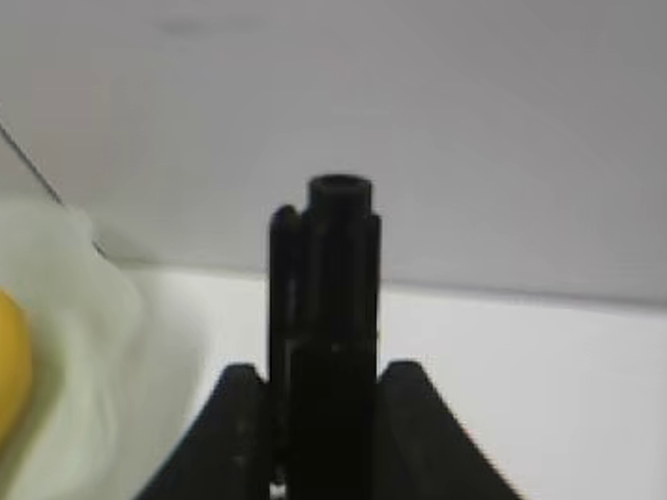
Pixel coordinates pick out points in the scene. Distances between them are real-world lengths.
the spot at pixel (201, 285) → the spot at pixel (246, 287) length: 1.1 inches
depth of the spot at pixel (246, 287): 19.3 inches
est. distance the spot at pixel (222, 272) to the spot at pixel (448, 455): 16.3 inches
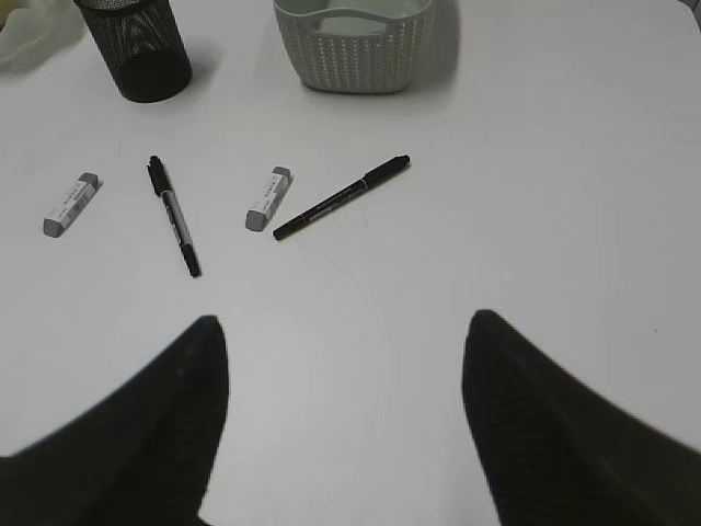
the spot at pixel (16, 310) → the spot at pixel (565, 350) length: 15.7 inches
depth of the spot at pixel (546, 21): 22.9 inches
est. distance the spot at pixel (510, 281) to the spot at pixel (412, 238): 3.2 inches
